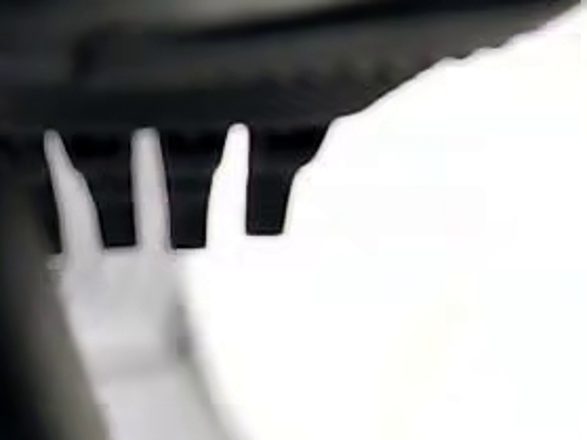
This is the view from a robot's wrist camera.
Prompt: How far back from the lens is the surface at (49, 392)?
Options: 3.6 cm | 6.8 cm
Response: 6.8 cm

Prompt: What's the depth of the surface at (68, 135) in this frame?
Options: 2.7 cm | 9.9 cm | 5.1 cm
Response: 9.9 cm

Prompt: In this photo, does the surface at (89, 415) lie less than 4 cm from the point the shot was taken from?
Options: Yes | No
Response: No

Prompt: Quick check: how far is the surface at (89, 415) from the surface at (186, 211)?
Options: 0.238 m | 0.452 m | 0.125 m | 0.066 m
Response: 0.066 m

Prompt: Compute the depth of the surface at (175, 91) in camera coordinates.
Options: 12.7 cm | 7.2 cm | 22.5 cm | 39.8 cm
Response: 7.2 cm

